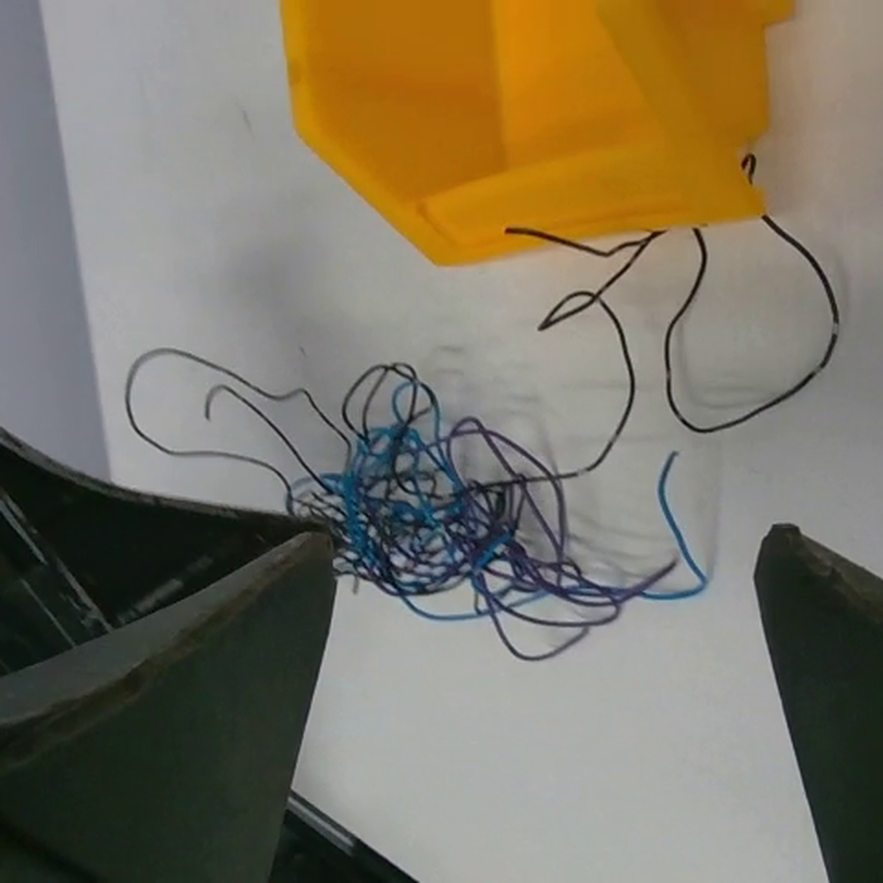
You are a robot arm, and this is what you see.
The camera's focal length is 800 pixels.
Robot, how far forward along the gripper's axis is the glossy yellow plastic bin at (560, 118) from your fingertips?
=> Approx. 17.3 cm
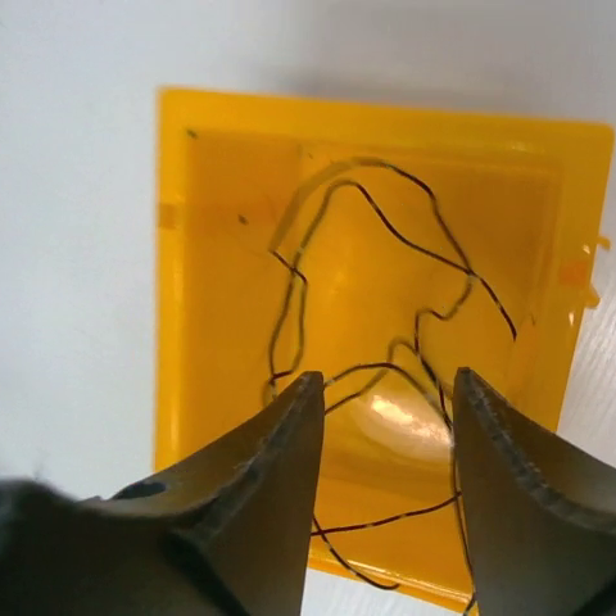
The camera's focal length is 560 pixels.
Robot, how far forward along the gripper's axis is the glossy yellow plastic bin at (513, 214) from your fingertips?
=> Approx. 7.7 cm
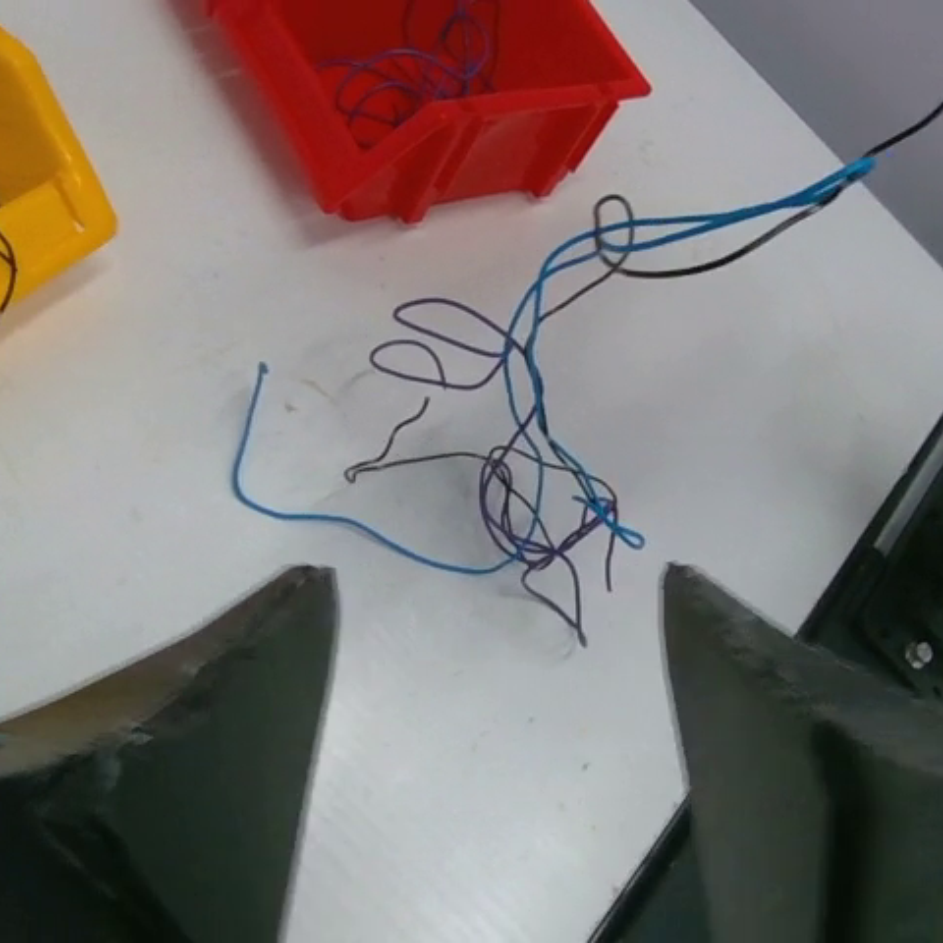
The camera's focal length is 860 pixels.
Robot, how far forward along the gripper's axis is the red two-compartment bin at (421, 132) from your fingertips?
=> Approx. 26.4 cm
